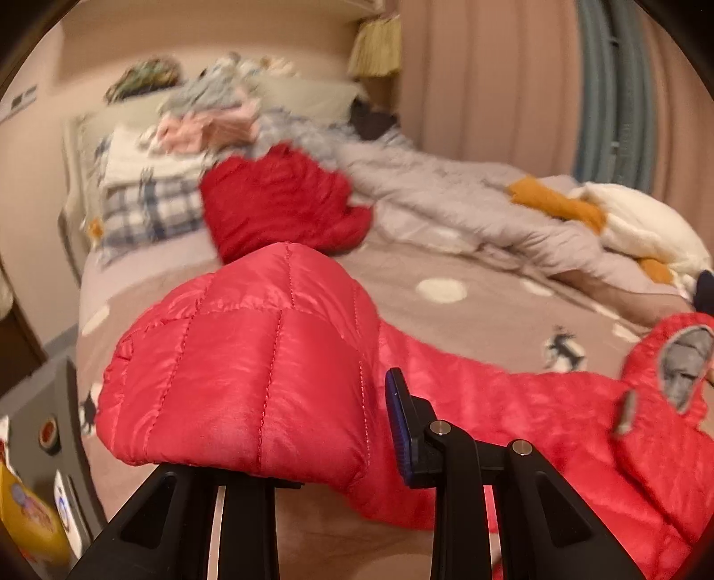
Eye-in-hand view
Q1. Quick sanity check: pixel x=432, y=461 more than 4 inches out from the camera?
(A) Yes
(B) No
A1. (B) No

Q2. Quick sanity check: pixel x=520, y=173 more than 20 inches out from the camera?
(A) Yes
(B) No
A2. (A) Yes

Q3. Quick sanity check: pixel x=133, y=254 more than 8.6 inches out from the camera?
(A) Yes
(B) No
A3. (A) Yes

Q4. Quick sanity check: pixel x=479, y=175 more than 80 inches out from the camera?
(A) No
(B) Yes
A4. (A) No

Q5. Quick sanity check: pixel x=444, y=136 more than 70 inches out from the camera?
(A) Yes
(B) No
A5. (B) No

Q6. Quick sanity check: pixel x=218, y=194 more than 10 inches out from the camera?
(A) No
(B) Yes
A6. (B) Yes

Q7. From the camera, how far is pixel x=493, y=91?
(A) 34.1 inches
(B) 94.0 inches
(C) 56.6 inches
A7. (A) 34.1 inches

